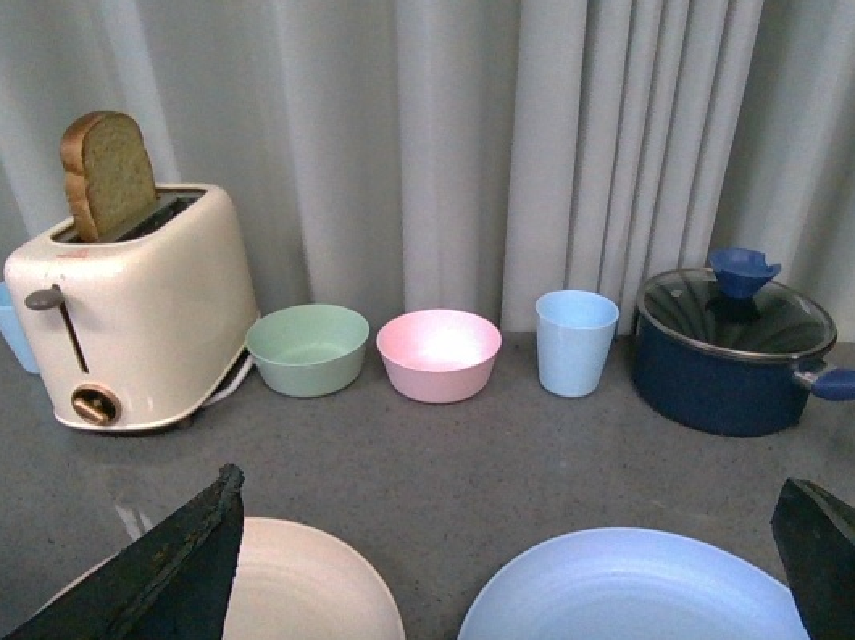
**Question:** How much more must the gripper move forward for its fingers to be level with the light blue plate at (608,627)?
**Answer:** 17.7 centimeters

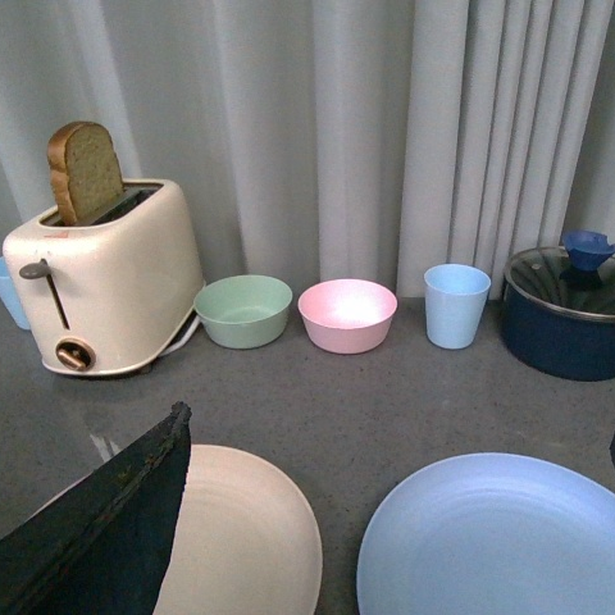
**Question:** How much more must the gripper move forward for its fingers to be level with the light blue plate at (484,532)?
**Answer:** 17.7 centimeters

